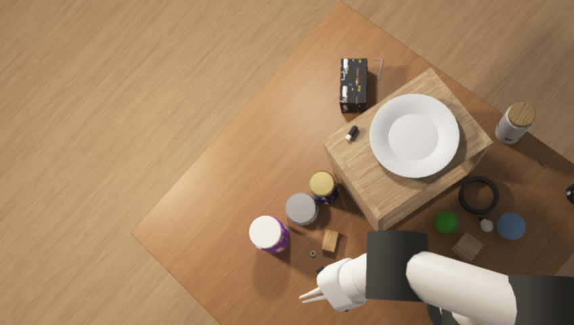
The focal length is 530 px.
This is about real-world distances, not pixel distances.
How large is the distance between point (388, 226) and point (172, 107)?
129.8cm

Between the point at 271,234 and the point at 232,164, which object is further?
the point at 232,164

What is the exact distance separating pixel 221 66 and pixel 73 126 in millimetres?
722

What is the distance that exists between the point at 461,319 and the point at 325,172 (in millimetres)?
468

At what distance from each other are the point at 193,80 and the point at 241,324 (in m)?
1.279

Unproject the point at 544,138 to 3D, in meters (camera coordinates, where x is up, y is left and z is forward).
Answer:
(0.092, -0.983, 2.039)

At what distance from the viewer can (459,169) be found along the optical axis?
137.4cm

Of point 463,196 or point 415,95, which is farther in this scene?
point 463,196

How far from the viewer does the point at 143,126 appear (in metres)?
2.340

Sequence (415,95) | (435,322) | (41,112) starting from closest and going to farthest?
1. (415,95)
2. (435,322)
3. (41,112)

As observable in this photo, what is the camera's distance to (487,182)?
4.413 feet

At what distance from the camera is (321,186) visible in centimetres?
131.3

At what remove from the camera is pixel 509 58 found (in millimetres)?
2138

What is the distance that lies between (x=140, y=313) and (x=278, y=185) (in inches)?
40.76

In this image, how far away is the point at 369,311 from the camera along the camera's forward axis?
1.340m

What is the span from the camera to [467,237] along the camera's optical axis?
1295 mm

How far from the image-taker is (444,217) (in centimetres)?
131.1

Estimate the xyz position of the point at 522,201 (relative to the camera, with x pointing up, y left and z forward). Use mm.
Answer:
(-98, -591, 1342)

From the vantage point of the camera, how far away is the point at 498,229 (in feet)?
4.262

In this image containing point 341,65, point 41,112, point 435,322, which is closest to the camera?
point 435,322

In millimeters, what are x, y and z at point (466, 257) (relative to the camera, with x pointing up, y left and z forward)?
(-229, -432, 1284)

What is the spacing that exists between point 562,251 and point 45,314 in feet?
6.378
